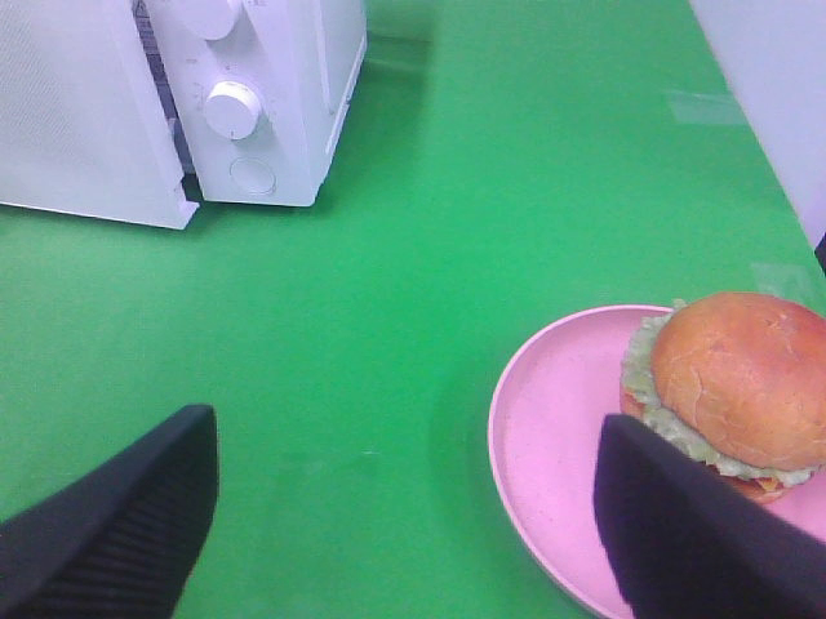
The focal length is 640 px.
displacement to the round button at pixel (234,110), fingertip origin, gripper axes
Roughly is fine. Spell it out.
left: twelve centimetres, then up: three centimetres, then forward: thirty-six centimetres
displacement to the knob at pixel (211,19), fingertip origin, gripper axes
Roughly is fine. Spell it out.
left: twelve centimetres, then up: eight centimetres, then forward: thirty-three centimetres
What's the left-right separation from the fingertips to the tan-brown domed bun at pixel (738,357)? Roughly is fine. Spell it out.
right: seventeen centimetres
